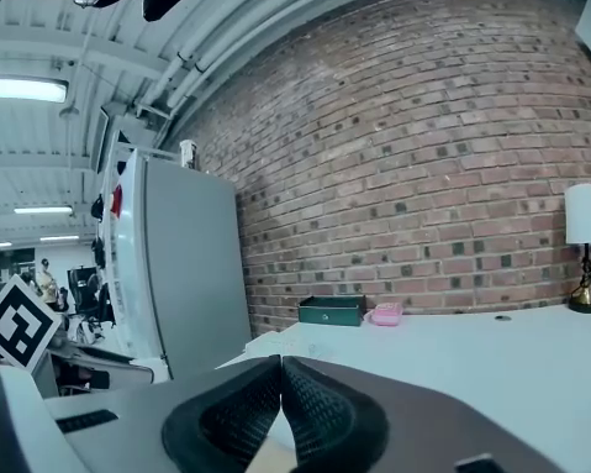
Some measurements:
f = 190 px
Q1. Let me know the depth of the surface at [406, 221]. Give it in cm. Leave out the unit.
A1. 69

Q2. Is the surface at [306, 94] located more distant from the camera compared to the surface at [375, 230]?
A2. Yes.

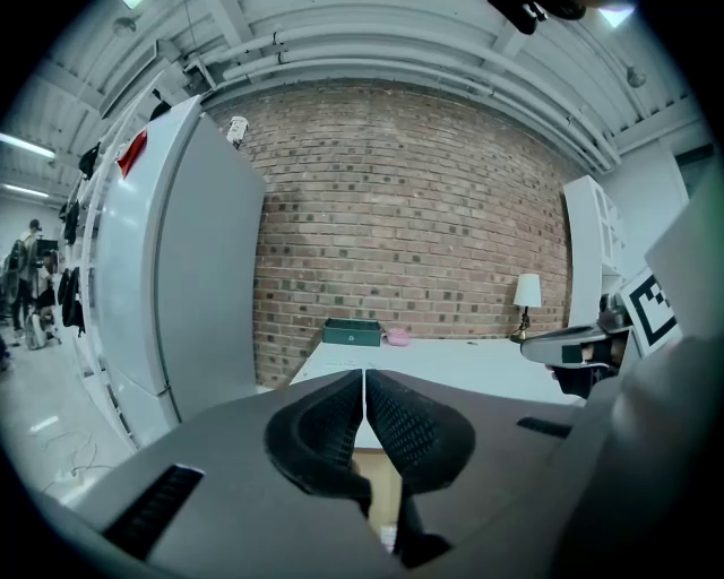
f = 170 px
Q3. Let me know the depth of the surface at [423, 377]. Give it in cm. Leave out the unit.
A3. 48

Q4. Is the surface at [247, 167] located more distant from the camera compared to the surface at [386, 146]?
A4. No.

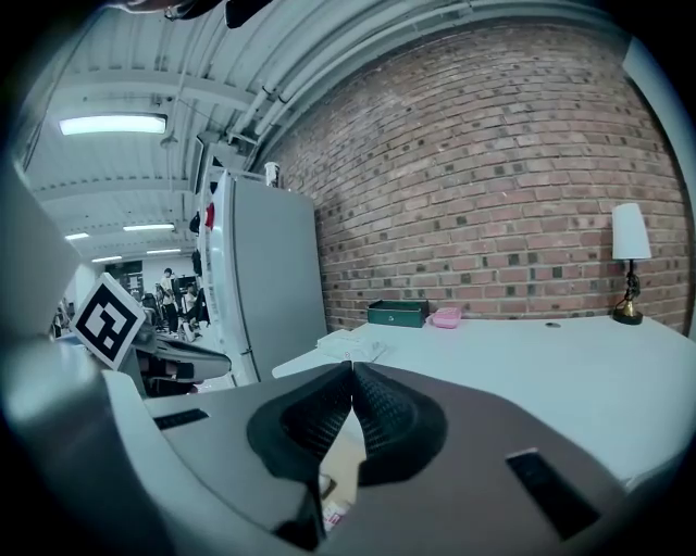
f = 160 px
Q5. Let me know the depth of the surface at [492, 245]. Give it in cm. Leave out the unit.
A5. 54

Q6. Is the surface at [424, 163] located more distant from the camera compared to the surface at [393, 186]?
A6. No.

